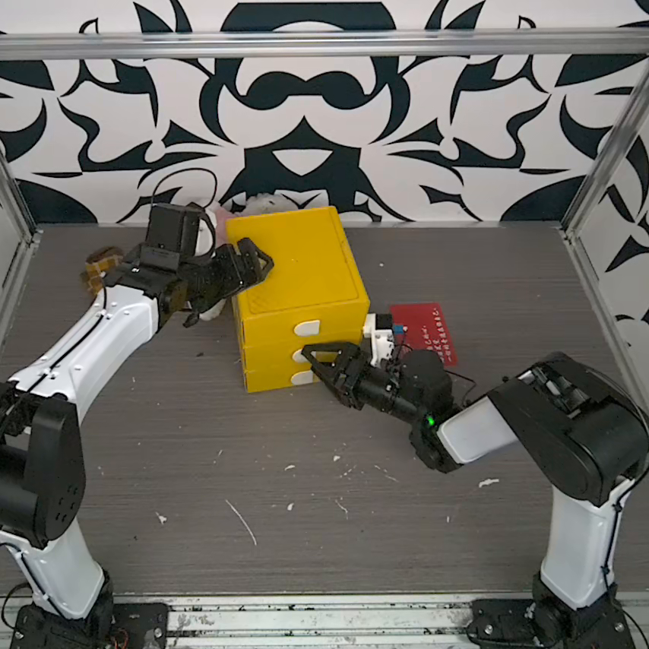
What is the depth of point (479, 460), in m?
0.710
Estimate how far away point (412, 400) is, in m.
0.779
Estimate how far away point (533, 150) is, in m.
1.137
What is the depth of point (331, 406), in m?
0.968
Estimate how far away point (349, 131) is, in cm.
109.9
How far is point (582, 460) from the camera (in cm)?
50.8
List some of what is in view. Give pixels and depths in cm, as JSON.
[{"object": "yellow plastic drawer cabinet", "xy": [312, 292], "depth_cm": 84.2}, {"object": "red postcard", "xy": [425, 327], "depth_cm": 106.3}, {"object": "brown plaid cloth item", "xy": [93, 273], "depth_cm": 112.6}]
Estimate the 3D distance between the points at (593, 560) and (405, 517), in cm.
29.8
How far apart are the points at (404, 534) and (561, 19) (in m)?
0.853
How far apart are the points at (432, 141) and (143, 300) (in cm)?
73.7
